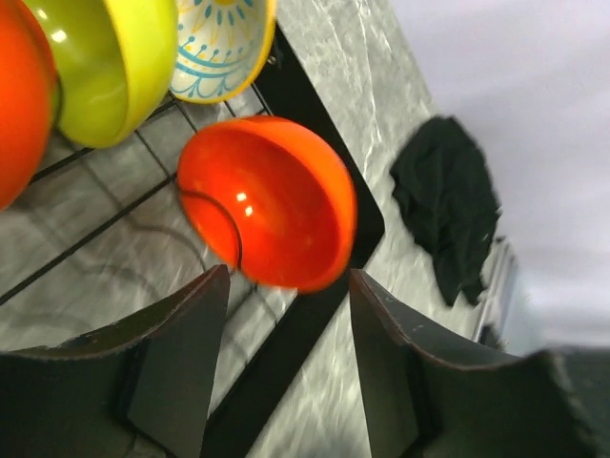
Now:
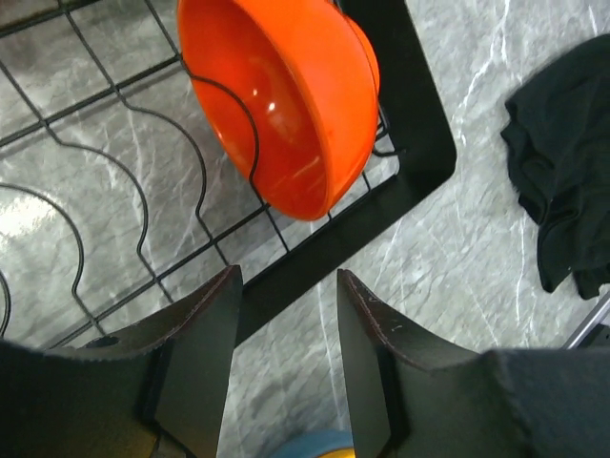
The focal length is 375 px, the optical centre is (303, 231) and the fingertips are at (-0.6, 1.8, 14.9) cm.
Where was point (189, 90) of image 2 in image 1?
[169, 201]
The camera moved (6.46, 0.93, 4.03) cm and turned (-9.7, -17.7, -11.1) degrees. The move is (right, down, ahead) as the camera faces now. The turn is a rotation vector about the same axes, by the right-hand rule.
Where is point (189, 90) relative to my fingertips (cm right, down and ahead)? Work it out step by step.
Match in image 1: (169, 201)
Lens distortion: small
With the camera's turn undone = (169, 201) rotated by (9.7, 17.7, 11.1) degrees = (302, 125)
Disparity in x = 302 - 189 = 113 px
Pixels from centre = 302 - 303 = -1 px
Depth = (focal length · move right - pixels from centre · move ahead) / disparity = (375 · 6.46 - (-1) · 4.03) / 113 = (2422.5 - (-4.03)) / 113 = 2426.53 / 113 = 21.5 cm
Right of the camera = (x - centre x) · depth / focal length = (189 - 303) · 21.5 / 375 = -6.5 cm
Down from the camera = (y - centre y) · depth / focal length = (90 - 231) · 21.5 / 375 = -8.1 cm
Offset = (right, down, depth) - fingertips = (-6.5, -8.1, 21.5) - (-0.6, 1.8, 14.9) = (-5.9, -9.9, 6.6) cm
Would the fingertips close on that exact spot? no
